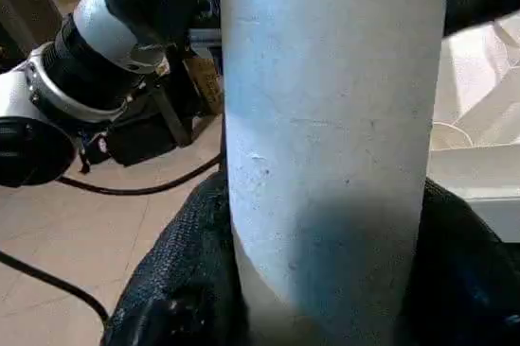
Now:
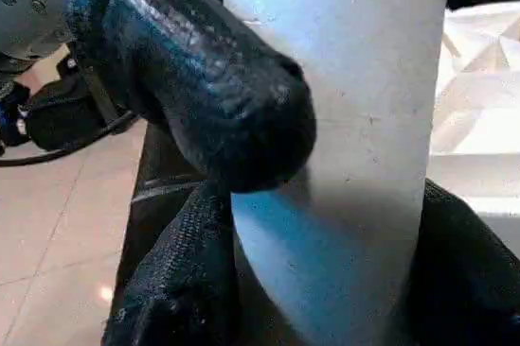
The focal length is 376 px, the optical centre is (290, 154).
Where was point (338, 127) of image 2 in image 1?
moved
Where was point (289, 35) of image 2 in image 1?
moved
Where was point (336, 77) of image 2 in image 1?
moved
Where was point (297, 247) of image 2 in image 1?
moved
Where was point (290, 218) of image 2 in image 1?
moved
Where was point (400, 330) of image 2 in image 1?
on the gripper
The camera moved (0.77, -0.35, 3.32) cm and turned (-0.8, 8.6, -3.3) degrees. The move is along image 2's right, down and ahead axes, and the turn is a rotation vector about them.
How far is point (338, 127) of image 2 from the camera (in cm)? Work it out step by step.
Same point in image 1: it moved, so can't triangulate
Depth ~ 6.5 cm
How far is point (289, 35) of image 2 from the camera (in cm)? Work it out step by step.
Same point in image 1: it moved, so can't triangulate
Depth ~ 6.2 cm
